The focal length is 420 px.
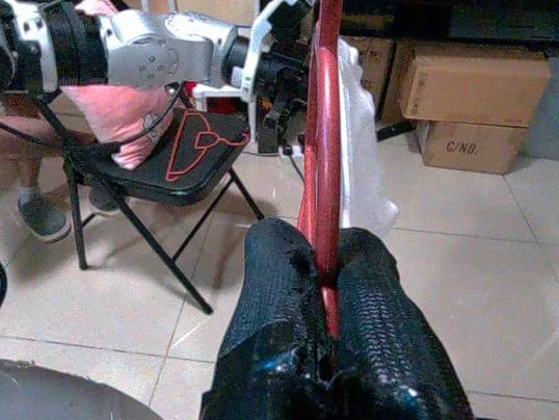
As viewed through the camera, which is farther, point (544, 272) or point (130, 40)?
point (544, 272)

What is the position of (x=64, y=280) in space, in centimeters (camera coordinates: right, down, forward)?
(-56.9, 18.5, 110.7)

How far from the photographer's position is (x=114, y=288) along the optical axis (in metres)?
1.097

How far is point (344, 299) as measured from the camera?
0.071 metres

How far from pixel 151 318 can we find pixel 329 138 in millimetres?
1057

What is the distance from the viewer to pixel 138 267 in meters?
1.148

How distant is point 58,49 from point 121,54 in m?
0.047

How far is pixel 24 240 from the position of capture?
1196 mm

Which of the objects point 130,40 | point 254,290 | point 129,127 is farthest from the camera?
point 129,127

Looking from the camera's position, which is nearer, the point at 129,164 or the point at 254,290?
the point at 254,290

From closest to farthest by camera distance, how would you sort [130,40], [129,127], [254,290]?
[254,290] < [130,40] < [129,127]

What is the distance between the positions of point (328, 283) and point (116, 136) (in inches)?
35.43

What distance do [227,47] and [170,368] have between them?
80.4 centimetres

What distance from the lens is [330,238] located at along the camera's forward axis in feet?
0.268

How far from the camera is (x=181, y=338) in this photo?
3.330ft

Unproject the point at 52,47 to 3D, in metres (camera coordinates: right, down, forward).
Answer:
(-0.179, -0.128, 0.326)

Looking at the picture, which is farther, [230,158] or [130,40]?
[230,158]

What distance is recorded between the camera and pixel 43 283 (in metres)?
1.096

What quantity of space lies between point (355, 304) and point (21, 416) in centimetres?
32.4

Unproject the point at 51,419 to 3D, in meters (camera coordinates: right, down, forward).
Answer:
(-0.166, 0.153, 0.306)

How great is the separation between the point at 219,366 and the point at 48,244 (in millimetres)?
1301

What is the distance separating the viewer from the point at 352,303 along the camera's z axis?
0.224 ft

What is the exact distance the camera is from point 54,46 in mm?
327
